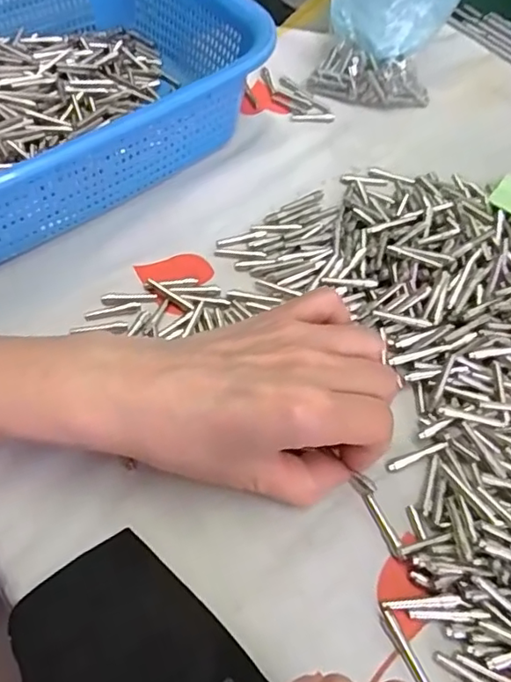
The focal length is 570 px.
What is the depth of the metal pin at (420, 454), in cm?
25.5
